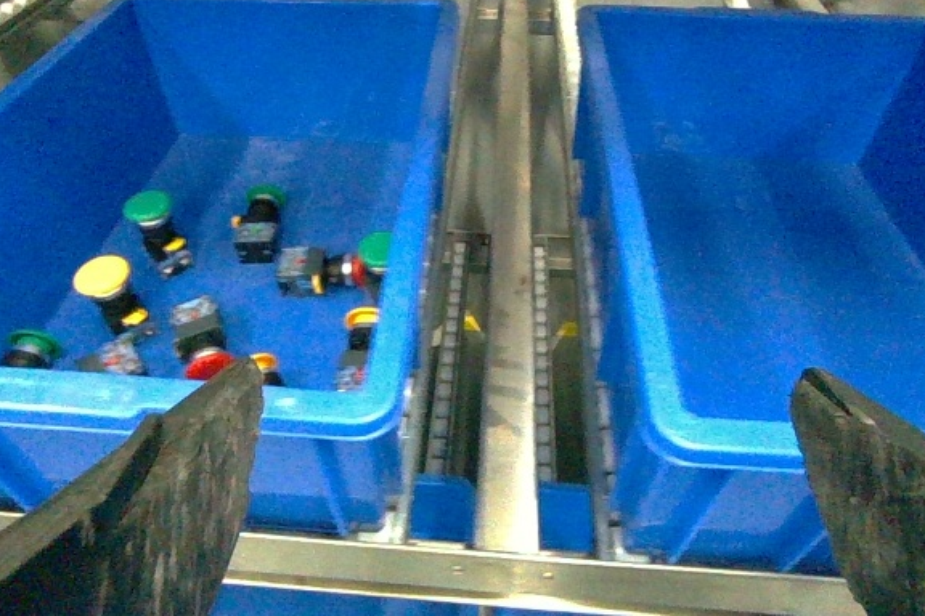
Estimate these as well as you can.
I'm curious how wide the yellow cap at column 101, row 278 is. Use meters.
0.043 m
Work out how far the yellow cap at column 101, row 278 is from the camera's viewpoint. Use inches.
20.1 in
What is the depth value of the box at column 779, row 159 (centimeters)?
74.0 cm
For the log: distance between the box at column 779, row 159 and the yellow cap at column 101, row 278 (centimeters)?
70.8 cm
